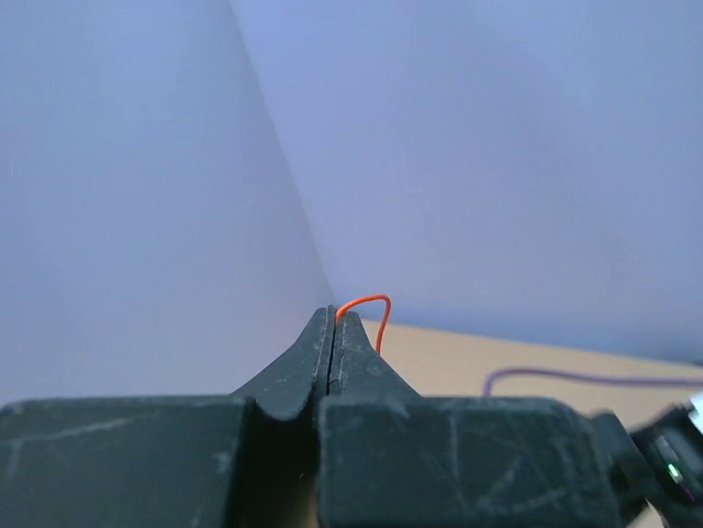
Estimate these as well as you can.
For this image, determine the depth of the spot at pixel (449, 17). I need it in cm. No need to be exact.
58

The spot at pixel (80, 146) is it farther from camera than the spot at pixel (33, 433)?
yes

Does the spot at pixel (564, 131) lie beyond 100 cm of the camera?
no

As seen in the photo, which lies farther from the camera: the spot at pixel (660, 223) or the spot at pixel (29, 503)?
spot at pixel (660, 223)

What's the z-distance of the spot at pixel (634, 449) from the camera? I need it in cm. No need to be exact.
32

